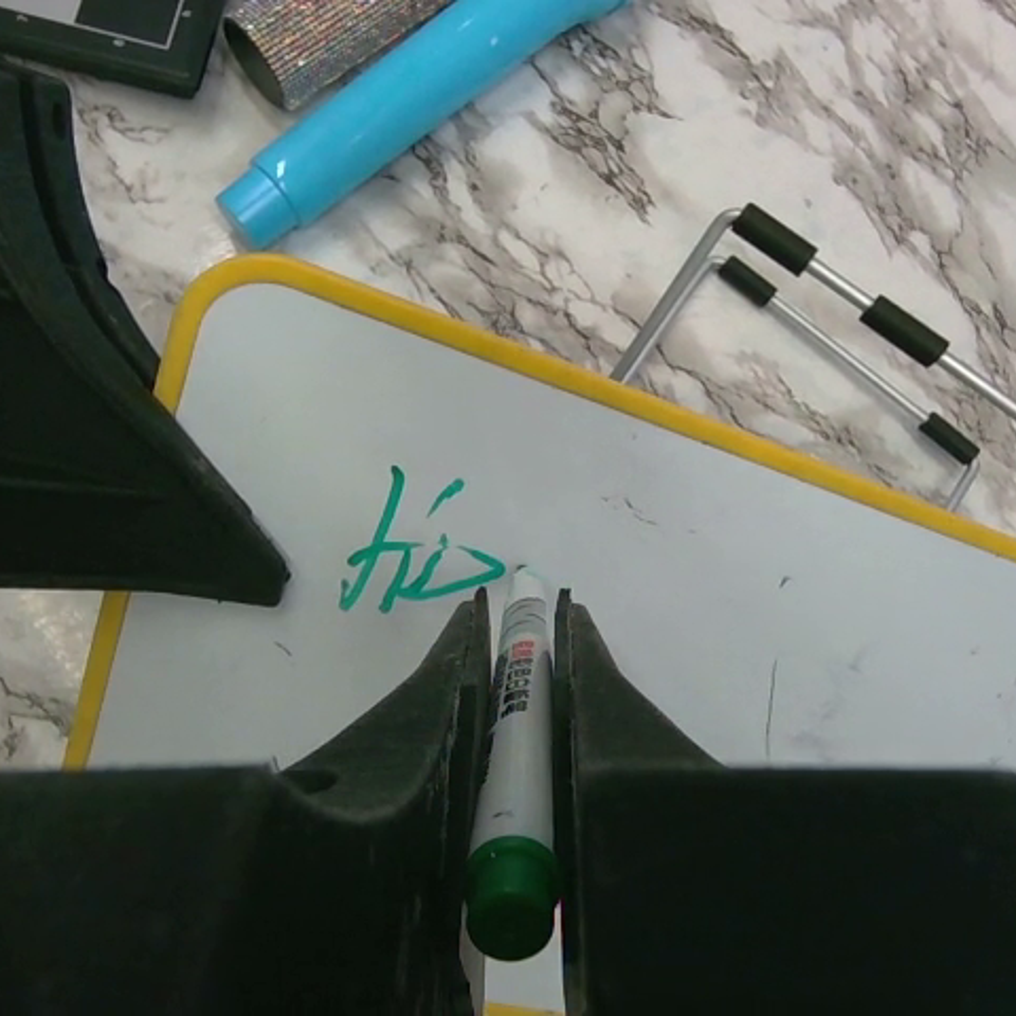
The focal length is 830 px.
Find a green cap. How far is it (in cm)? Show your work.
Location: (511, 868)
Endpoints: (512, 837), (512, 959)
Apparent size = 959 − 837 = 122 px
Actual size ≈ 1.2 cm
Depth = focal length × actual size ÷ apparent size = 830 × 1.2 ÷ 122 = 8.2 cm
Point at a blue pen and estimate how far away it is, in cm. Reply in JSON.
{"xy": [479, 41], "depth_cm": 34.0}
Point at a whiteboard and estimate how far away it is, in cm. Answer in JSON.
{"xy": [807, 614], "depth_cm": 22.4}
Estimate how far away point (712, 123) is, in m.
0.391
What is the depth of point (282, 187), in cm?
32.0
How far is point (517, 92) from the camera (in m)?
0.375
